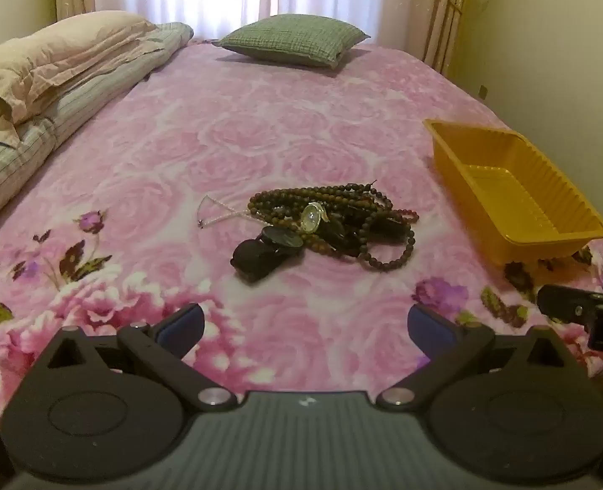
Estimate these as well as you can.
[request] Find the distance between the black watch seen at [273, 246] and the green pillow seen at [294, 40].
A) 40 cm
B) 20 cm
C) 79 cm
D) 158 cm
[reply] C
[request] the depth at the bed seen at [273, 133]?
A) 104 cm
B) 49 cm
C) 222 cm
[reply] B
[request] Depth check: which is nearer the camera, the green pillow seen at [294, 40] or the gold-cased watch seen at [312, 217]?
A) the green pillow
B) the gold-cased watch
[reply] B
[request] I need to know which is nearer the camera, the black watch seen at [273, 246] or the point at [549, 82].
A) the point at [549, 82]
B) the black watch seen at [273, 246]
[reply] B
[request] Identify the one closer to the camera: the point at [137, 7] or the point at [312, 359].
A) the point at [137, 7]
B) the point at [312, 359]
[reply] B
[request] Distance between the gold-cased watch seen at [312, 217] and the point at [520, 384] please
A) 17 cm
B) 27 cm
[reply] B
